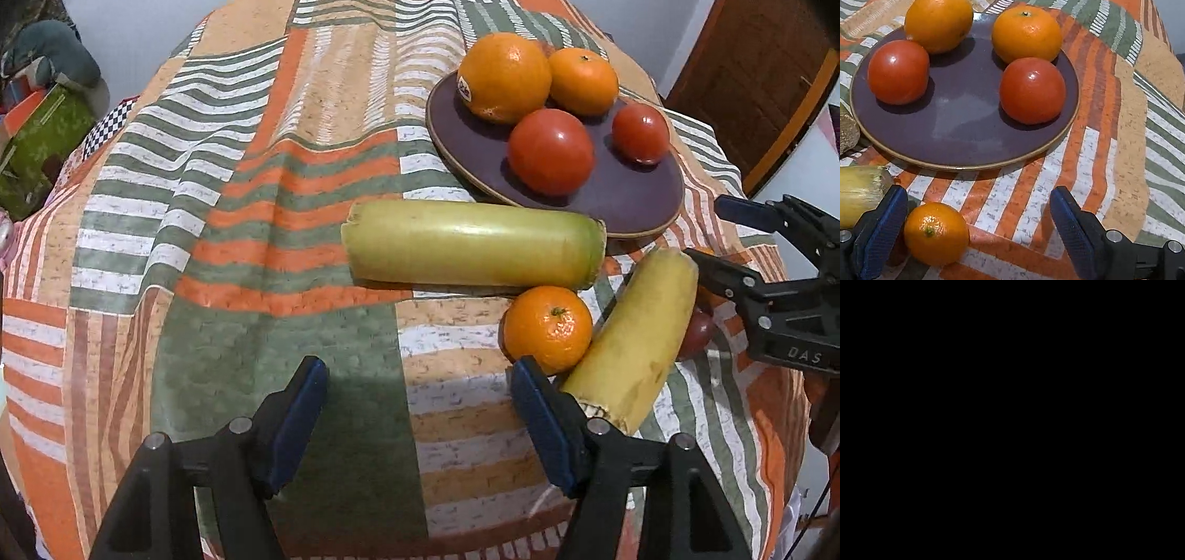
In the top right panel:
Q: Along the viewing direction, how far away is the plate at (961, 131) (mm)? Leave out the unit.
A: 160
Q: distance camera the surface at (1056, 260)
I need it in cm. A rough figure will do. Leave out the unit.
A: 13
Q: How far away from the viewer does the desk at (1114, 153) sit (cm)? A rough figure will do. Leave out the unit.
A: 17
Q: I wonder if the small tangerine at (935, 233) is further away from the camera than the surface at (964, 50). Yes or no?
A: no
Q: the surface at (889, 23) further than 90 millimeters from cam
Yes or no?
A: yes
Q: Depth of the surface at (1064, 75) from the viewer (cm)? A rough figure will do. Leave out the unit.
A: 19
